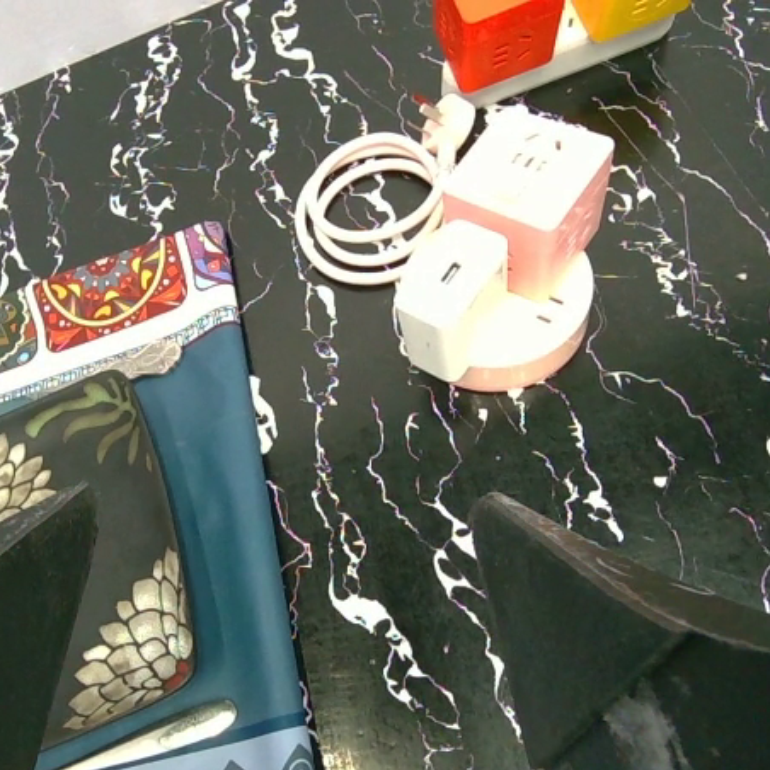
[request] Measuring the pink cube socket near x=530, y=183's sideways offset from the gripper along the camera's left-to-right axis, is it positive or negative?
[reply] positive
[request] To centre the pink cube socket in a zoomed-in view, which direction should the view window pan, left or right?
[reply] right
